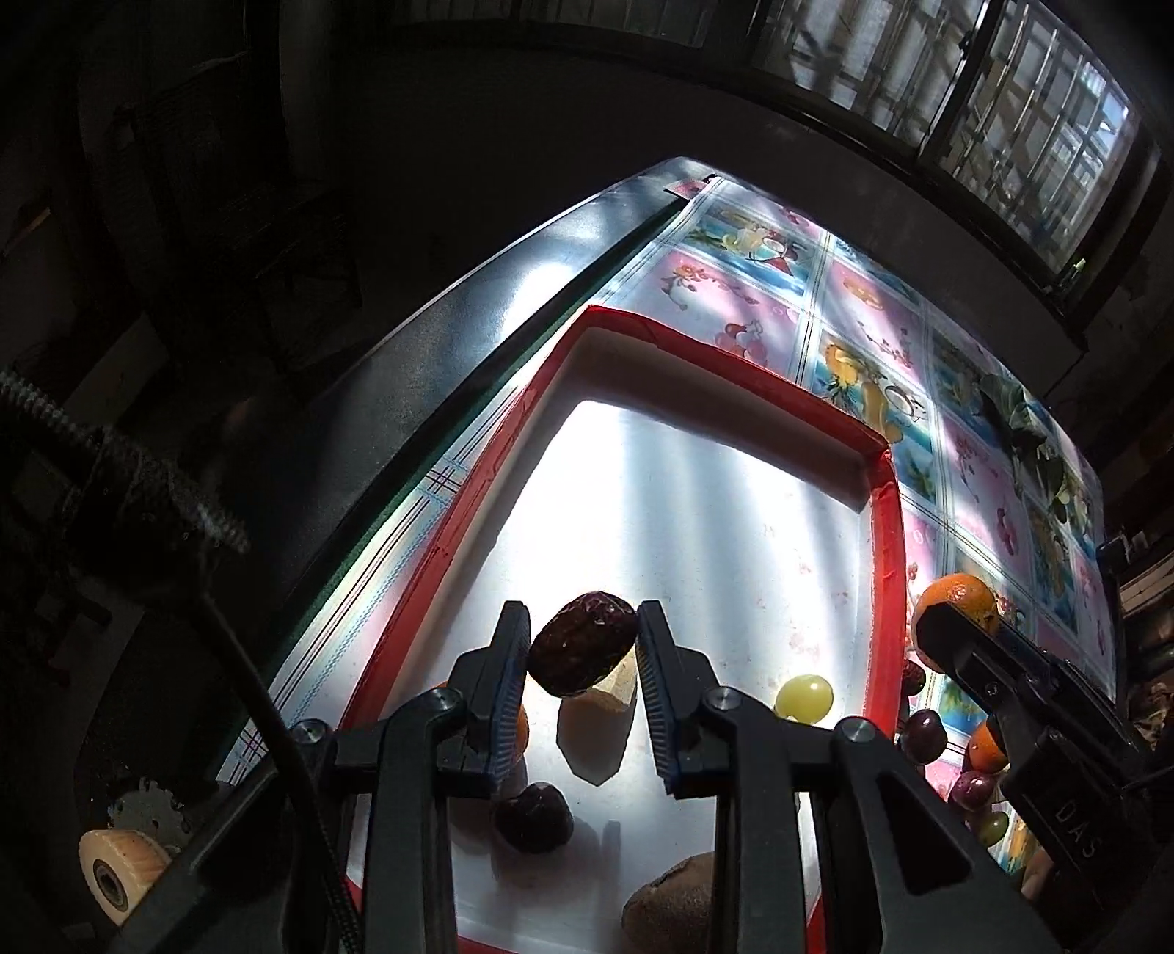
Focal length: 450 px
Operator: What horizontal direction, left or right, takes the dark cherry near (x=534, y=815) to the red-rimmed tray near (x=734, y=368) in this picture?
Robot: right
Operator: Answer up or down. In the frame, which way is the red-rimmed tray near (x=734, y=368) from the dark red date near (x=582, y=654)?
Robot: up
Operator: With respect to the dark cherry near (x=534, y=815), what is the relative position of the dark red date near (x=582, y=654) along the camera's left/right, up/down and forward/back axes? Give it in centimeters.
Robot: right by 1.5, up by 6.2 and back by 0.9
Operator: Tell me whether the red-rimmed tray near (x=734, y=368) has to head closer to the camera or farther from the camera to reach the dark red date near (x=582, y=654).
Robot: closer
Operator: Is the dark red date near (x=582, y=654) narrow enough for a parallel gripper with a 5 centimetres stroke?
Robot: Yes.
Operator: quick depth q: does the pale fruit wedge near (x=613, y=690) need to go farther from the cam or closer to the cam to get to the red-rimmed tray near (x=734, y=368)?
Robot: farther
